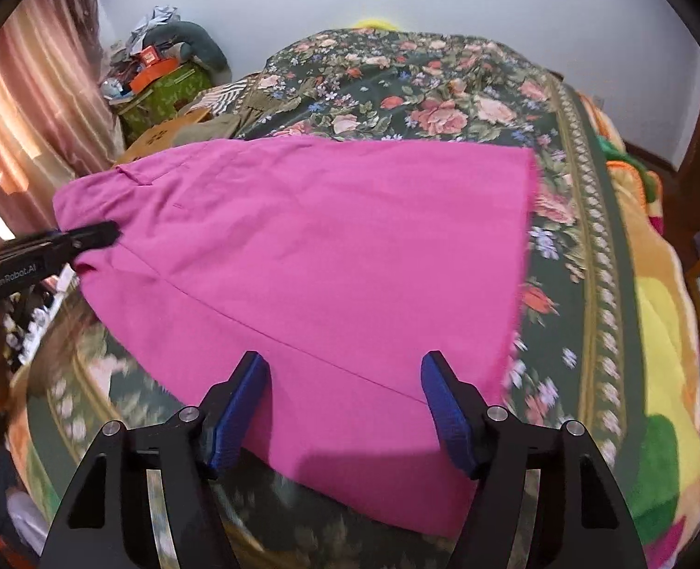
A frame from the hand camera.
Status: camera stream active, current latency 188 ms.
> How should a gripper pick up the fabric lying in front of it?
Pinch an edge gently, then lift slowly.
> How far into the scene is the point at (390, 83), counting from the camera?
0.312m.
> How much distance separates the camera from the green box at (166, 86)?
0.984m.
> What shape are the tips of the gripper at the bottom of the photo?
They are narrow, slanted fingers with rounded ends.
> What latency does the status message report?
188 ms
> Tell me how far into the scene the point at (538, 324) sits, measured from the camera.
0.132m.
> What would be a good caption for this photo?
Robot grippers work with a pink cloth spread over a floral cover.
